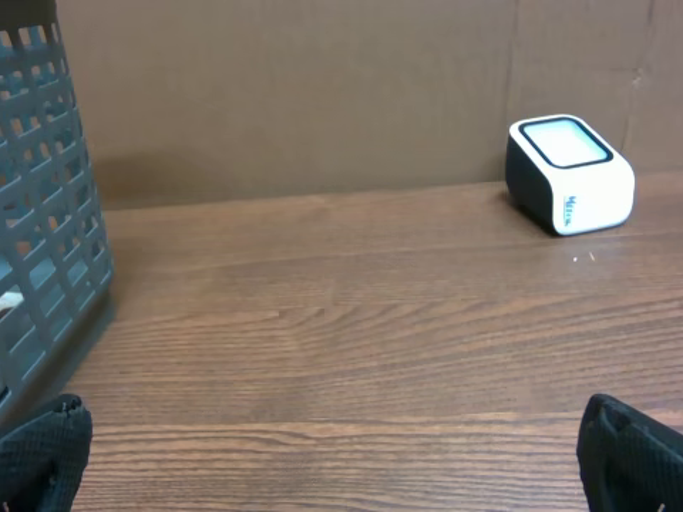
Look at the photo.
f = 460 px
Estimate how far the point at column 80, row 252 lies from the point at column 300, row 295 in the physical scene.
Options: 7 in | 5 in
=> 7 in
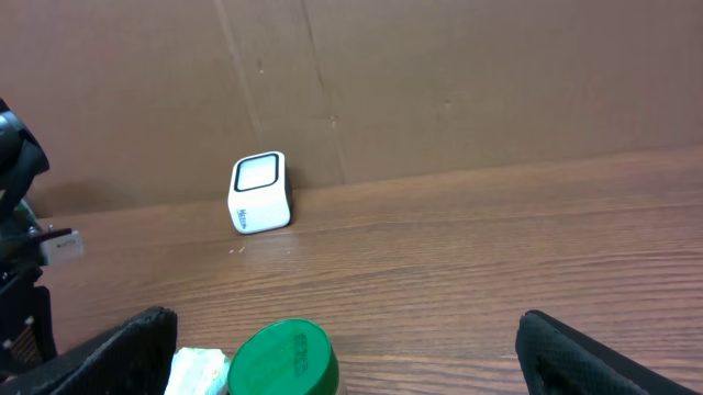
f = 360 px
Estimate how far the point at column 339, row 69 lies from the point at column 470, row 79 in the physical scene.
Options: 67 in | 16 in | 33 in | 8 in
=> 8 in
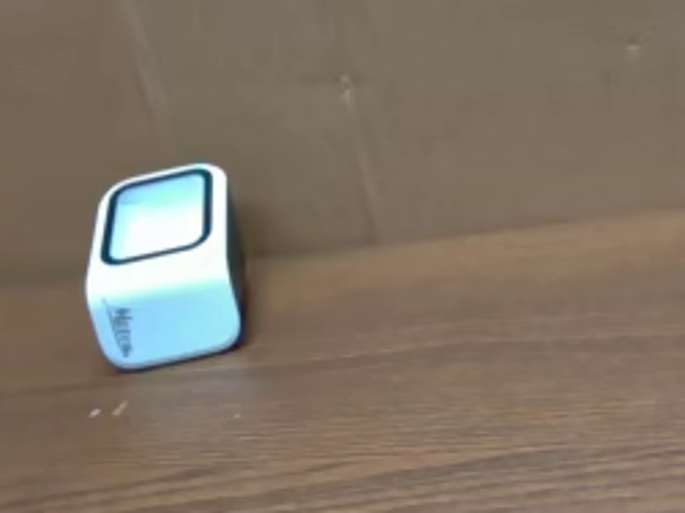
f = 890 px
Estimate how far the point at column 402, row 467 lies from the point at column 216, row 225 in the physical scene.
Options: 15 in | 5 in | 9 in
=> 9 in
